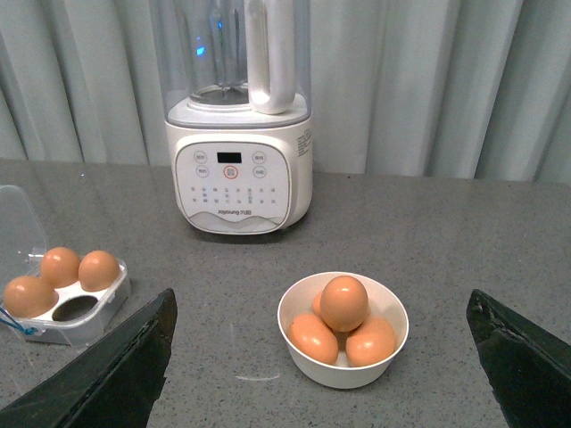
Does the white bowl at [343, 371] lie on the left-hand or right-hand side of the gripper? right
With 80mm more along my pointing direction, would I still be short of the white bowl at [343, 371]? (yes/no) yes
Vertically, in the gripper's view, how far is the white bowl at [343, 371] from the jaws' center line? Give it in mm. 177 down
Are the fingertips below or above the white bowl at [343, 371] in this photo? above
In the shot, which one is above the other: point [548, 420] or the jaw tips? the jaw tips
